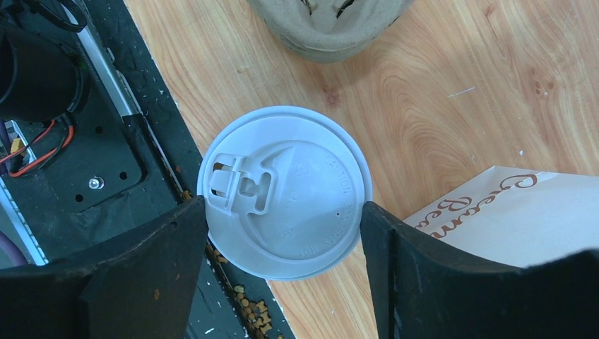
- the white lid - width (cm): 8.0
